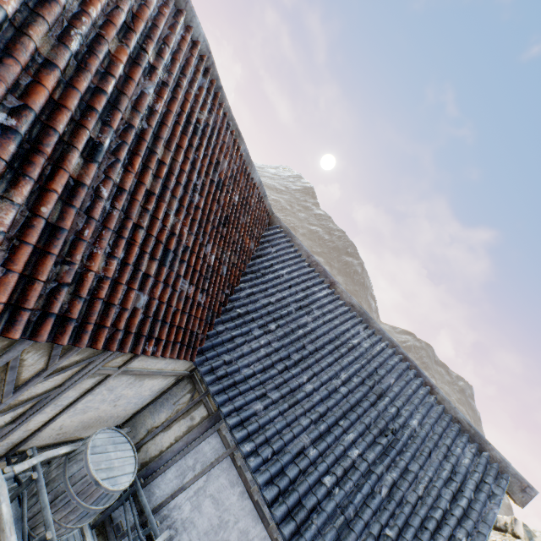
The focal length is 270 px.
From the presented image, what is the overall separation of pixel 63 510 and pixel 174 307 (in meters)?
2.99

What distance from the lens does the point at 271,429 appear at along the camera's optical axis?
4016 millimetres

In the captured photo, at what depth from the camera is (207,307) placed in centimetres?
459

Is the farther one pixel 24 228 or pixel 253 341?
pixel 253 341

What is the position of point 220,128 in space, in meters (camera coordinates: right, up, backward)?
(-0.87, 2.45, -4.68)

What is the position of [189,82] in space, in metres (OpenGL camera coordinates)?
(-1.12, 2.61, -3.76)

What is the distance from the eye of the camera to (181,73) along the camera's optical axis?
3.56 metres

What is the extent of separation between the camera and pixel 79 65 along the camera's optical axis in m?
2.29

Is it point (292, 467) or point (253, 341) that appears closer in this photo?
point (292, 467)

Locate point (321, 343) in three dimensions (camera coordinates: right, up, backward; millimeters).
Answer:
(1021, -1460, -5402)

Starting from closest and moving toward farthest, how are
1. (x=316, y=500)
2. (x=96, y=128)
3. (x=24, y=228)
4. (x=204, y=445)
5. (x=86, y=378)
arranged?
(x=24, y=228)
(x=96, y=128)
(x=86, y=378)
(x=316, y=500)
(x=204, y=445)

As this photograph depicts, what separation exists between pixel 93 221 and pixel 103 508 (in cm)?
408

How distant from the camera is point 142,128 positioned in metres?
3.00

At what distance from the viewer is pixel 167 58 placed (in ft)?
10.9

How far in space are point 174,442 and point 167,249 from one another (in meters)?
3.60

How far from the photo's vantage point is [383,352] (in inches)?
228

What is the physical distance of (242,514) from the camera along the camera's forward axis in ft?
13.8

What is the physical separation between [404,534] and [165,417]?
411cm

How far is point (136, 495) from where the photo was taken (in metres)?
4.62

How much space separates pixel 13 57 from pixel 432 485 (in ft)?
22.6

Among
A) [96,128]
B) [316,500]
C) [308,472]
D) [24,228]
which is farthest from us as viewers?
[308,472]

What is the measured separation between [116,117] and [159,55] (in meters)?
1.18

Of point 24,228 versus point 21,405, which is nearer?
point 24,228
